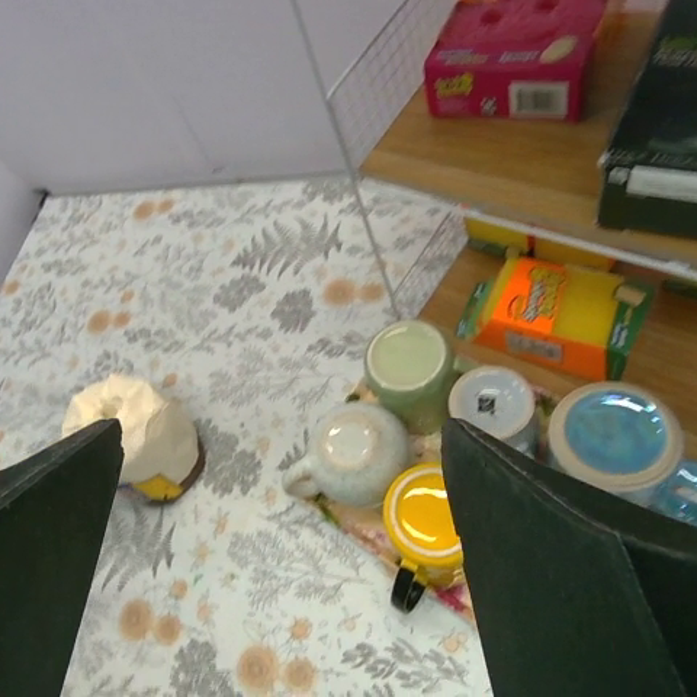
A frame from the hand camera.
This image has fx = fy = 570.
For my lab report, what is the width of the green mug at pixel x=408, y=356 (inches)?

Approximately 3.1in

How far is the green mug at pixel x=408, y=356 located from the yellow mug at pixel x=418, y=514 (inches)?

Approximately 5.5in

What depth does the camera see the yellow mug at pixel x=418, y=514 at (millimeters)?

Approximately 448mm

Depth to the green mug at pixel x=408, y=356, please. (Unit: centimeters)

Approximately 51.3cm

